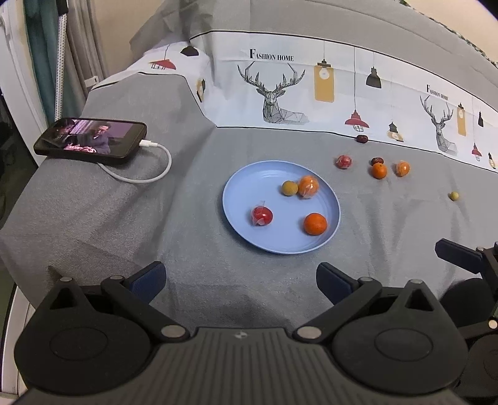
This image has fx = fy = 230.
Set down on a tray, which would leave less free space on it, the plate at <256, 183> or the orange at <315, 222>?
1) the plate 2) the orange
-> 1
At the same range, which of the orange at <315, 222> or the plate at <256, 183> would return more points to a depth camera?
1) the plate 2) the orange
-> 1
